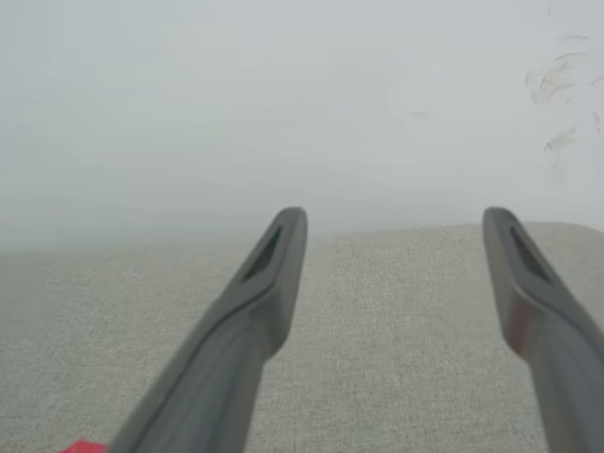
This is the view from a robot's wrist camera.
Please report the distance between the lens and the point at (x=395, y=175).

62.8 centimetres

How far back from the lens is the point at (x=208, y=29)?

55.2 centimetres

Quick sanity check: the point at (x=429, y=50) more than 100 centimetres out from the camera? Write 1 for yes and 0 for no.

0

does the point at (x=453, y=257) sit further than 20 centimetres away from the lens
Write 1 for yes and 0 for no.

1

